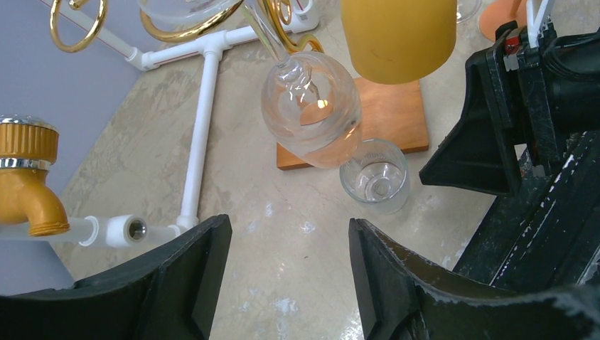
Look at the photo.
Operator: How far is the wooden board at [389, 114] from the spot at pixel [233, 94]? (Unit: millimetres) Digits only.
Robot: 284
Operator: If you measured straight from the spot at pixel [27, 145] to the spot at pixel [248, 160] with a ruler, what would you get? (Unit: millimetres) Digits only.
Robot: 313
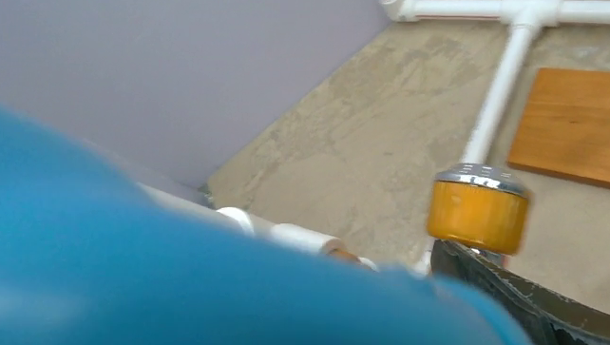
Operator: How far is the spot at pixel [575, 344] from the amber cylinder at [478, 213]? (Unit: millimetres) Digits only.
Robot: 80
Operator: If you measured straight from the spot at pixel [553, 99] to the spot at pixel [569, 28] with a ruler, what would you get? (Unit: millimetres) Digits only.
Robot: 107
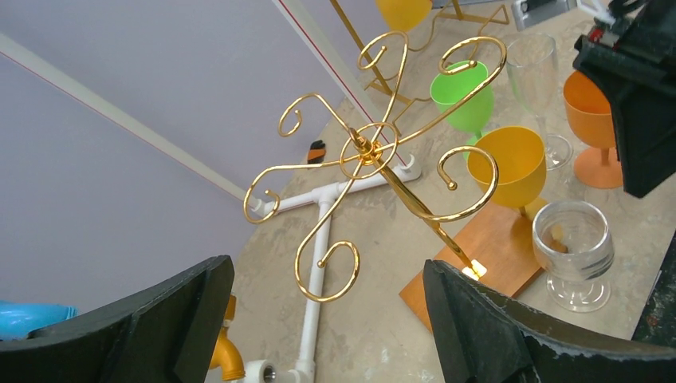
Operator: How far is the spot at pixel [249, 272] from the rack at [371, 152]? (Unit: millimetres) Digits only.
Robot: 569
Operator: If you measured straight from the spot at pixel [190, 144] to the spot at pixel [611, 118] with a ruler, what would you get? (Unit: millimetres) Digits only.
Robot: 678
